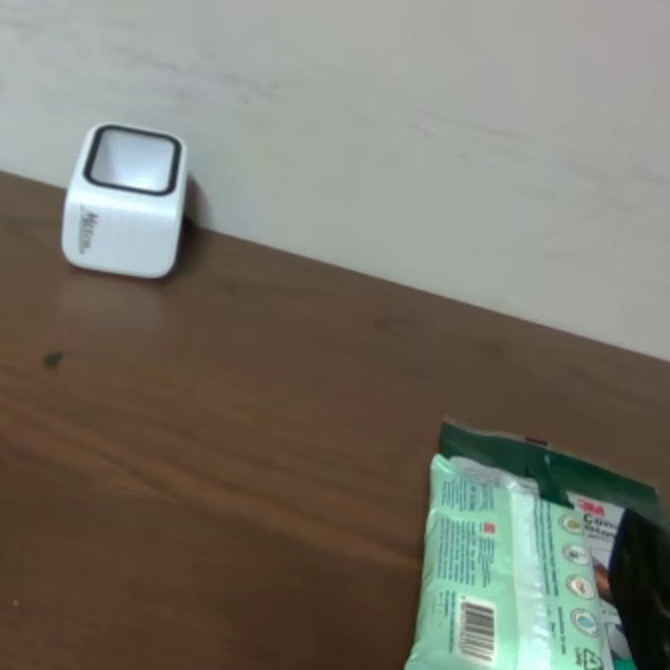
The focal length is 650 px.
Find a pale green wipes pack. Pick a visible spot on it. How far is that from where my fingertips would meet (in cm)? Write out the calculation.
Where the fingertips would meet: at (270, 573), depth ≈ 9.5 cm
Pale green wipes pack: at (507, 621), depth ≈ 26.9 cm
Forward = object depth - fingertip depth = 26.9 - 9.5 = 17.4 cm
Right of the fingertips ≈ 9.8 cm
Down from the fingertips ≈ 8.5 cm
Total distance = √(forward² + right² + down²) = √(17.4² + 9.8² + 8.5²) = 21.7 cm
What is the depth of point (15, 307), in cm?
44.9
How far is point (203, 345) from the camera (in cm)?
45.7
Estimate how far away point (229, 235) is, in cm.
63.2
